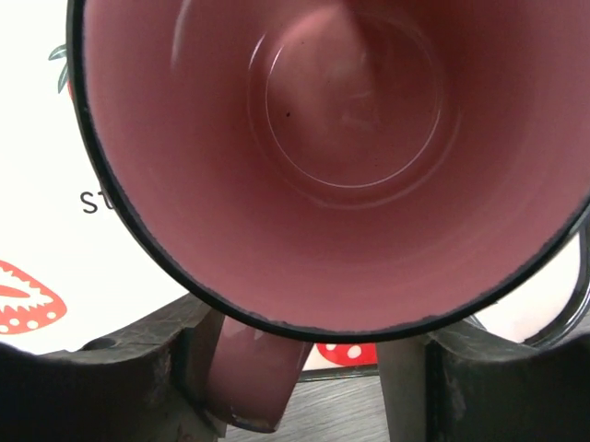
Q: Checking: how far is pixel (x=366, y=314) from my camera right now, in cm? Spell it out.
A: seven centimetres
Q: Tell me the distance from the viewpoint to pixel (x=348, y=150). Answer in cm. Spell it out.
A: sixteen centimetres
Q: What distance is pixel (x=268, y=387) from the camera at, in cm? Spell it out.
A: eight centimetres
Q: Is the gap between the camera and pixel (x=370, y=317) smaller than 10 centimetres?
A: yes
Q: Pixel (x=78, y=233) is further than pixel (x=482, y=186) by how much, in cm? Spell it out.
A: twelve centimetres
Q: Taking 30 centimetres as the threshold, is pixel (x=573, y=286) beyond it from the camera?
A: no
